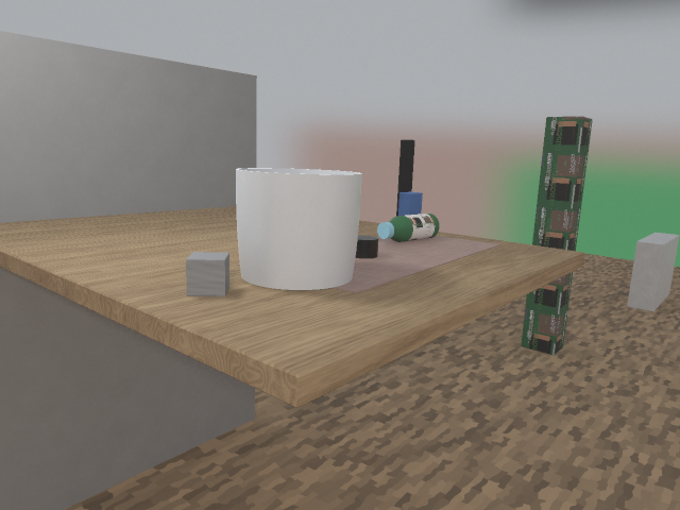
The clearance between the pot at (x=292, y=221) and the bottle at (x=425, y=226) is 8 in.
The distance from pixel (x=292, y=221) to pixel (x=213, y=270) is 4 in.
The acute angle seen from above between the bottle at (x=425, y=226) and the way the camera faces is 47°.
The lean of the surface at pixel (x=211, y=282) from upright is 0°.
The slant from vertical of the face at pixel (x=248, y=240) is 4°.
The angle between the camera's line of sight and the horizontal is 11°.
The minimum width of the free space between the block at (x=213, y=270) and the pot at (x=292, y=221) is 1 in.
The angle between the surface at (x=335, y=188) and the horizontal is 90°.
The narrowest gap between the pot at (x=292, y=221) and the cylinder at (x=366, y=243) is 3 in.
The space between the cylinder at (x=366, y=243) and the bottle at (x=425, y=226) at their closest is 4 in.
